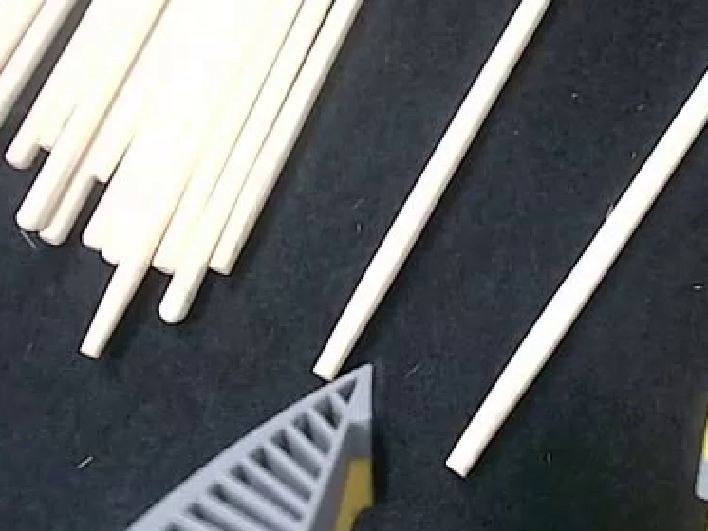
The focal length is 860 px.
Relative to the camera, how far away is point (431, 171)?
7.16 inches

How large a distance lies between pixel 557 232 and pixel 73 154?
108 millimetres

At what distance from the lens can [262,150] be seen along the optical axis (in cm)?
19.1

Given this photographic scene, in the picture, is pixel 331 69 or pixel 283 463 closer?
pixel 283 463

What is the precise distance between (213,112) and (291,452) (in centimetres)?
10.4

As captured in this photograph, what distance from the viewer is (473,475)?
0.160 meters

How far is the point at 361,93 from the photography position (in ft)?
0.637

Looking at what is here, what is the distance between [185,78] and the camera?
202mm

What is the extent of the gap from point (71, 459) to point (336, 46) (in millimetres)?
105

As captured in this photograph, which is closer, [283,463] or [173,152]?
[283,463]

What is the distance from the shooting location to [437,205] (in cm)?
18.1

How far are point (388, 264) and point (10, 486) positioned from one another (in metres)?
0.086

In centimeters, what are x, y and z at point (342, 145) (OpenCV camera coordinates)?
(-0.2, -2.7, 19.0)

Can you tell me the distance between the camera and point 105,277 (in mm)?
189

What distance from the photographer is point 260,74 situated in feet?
0.653

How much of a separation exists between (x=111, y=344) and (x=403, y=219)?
0.215 ft

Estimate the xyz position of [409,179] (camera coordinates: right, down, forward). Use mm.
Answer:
(12, -19, 184)

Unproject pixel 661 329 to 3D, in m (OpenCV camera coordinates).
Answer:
(0.059, 0.012, 0.163)

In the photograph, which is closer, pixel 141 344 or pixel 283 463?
pixel 283 463

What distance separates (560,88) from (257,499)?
0.121m

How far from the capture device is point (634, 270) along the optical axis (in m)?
0.168
